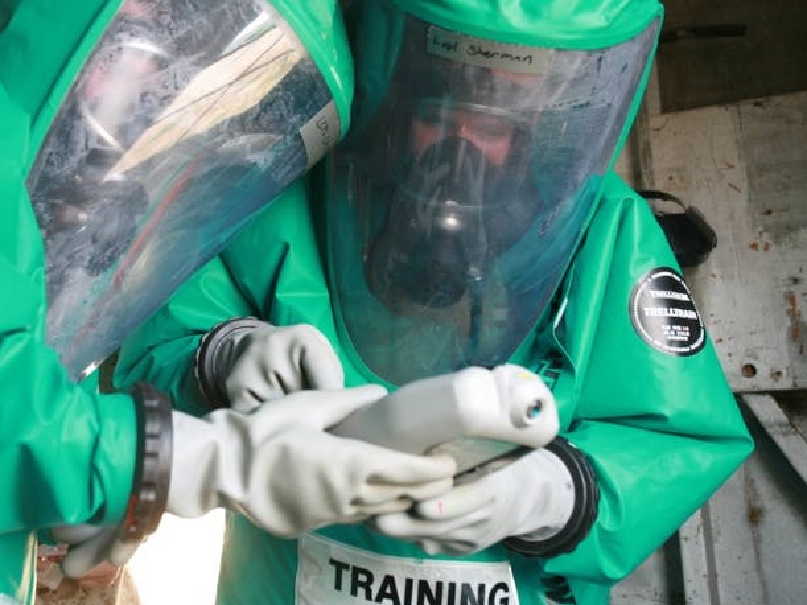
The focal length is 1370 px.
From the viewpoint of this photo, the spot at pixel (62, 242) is 1156 mm away.
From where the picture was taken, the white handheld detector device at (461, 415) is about 1024 mm away.
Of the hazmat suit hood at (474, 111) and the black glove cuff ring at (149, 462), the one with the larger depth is the hazmat suit hood.
